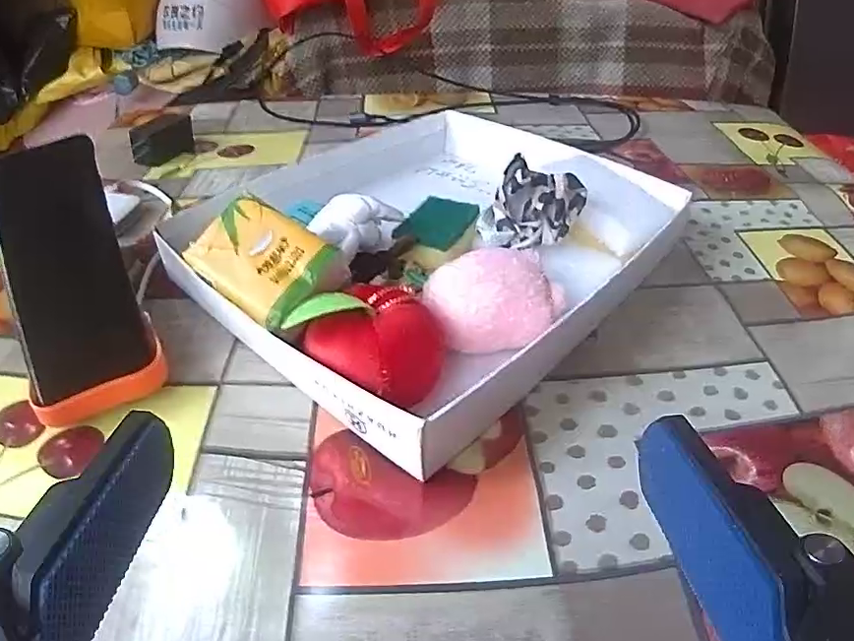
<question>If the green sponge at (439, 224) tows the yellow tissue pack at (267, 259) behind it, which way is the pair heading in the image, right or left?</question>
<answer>right</answer>
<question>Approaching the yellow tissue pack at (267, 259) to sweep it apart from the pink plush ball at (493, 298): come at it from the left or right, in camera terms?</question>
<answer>right</answer>
